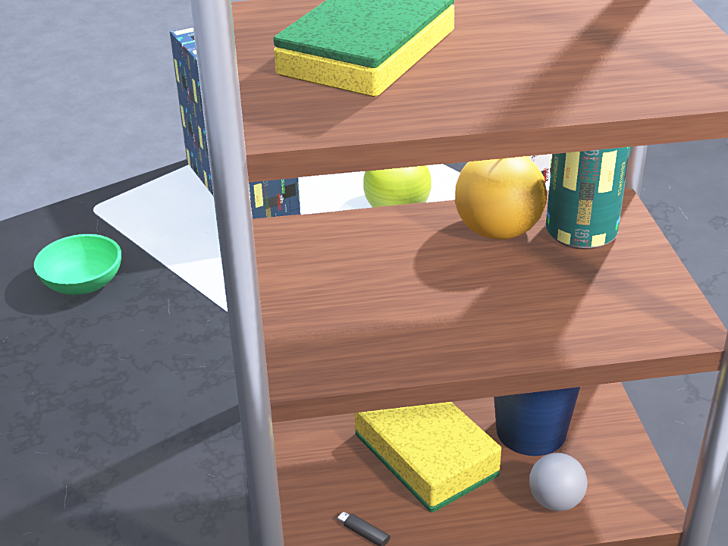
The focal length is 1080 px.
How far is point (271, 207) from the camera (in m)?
1.106
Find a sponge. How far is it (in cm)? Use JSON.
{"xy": [431, 450], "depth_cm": 82.6}
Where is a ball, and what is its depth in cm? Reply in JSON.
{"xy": [558, 481], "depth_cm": 79.1}
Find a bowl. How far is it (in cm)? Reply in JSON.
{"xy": [78, 264], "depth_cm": 110.8}
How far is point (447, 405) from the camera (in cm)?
86.6
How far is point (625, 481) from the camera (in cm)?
83.9
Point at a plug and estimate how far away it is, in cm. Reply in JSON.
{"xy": [364, 528], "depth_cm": 79.7}
